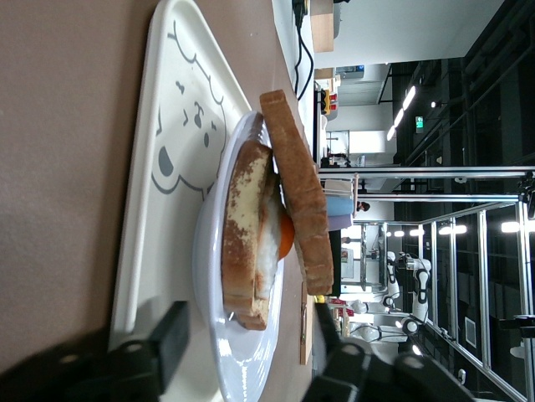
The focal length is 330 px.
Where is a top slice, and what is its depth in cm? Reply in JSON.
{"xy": [296, 209], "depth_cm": 17.7}
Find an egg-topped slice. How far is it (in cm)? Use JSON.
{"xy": [247, 226], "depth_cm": 17.5}
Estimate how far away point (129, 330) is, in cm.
13.5
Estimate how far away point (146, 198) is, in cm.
15.1
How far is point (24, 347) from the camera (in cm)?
10.1
